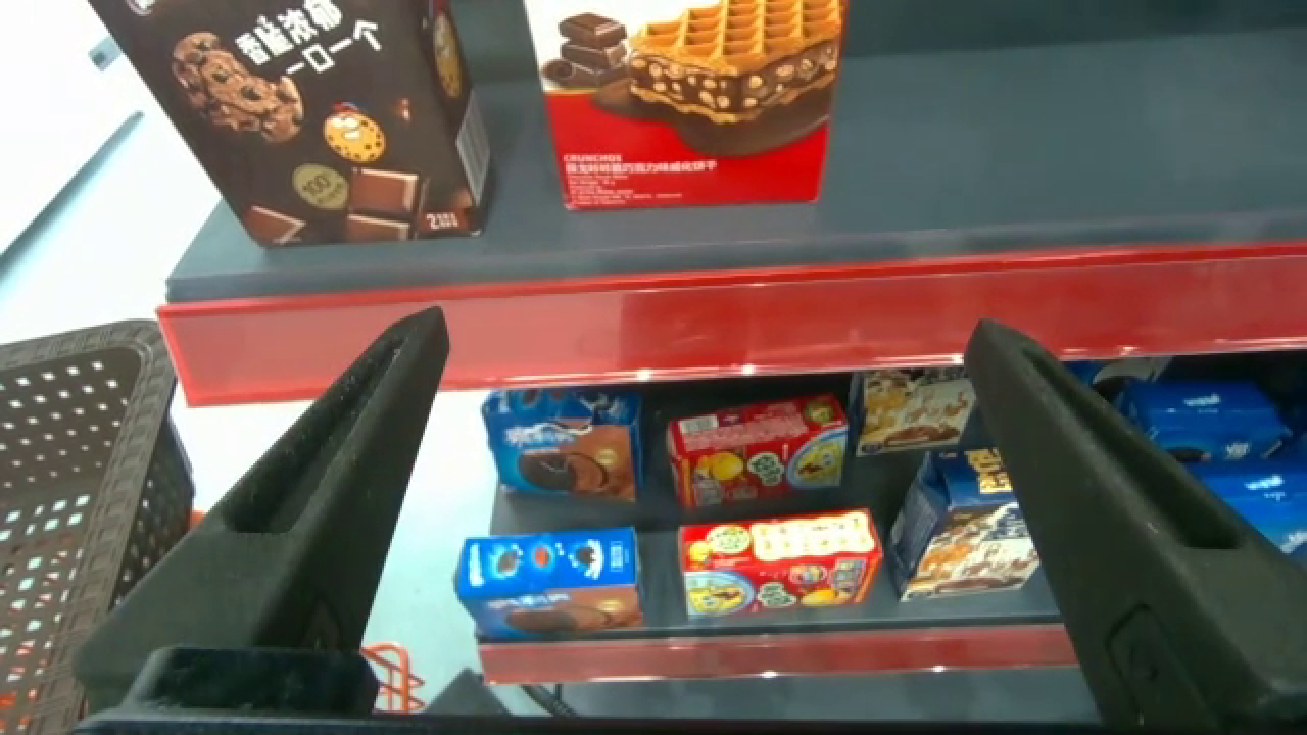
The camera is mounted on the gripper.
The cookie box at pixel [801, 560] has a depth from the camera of 16.8 inches.
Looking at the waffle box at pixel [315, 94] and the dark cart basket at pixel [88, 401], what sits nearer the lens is the waffle box.
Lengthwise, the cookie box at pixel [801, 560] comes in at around 5.1 inches.
